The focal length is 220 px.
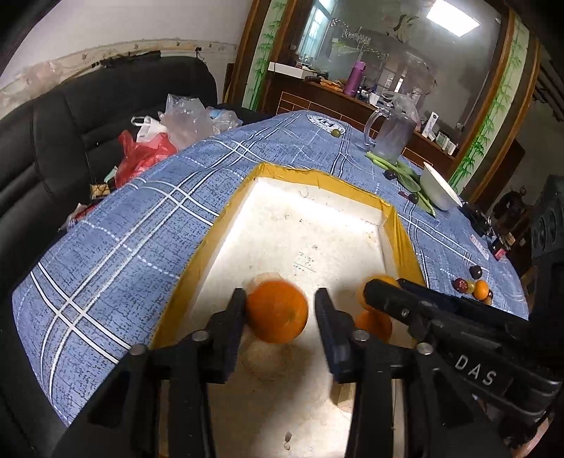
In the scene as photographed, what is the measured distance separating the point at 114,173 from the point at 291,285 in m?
0.771

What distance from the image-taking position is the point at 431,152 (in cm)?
91.8

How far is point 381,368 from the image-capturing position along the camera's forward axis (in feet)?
0.185

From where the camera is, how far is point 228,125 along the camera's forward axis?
2.789 feet

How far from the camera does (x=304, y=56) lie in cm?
105.3

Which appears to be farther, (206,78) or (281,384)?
(206,78)

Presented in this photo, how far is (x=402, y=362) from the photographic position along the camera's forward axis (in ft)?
0.201

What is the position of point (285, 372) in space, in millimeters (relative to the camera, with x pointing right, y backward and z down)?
(3, -130, 95)

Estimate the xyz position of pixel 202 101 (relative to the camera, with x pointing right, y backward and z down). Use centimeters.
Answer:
(-43.4, -96.7, -74.9)

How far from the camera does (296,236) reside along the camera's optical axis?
0.226 meters

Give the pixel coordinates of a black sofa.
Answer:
[71,113]

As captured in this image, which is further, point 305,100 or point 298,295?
point 305,100

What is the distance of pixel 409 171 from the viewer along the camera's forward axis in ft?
1.560

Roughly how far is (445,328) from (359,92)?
51.37 inches

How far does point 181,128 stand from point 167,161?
16.32 inches

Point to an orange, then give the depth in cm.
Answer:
(277, 311), 10.0 cm

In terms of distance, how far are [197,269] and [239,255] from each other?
5.3 centimetres

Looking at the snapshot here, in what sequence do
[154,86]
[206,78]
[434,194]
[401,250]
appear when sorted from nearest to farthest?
[401,250], [434,194], [154,86], [206,78]

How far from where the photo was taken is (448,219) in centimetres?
41.2
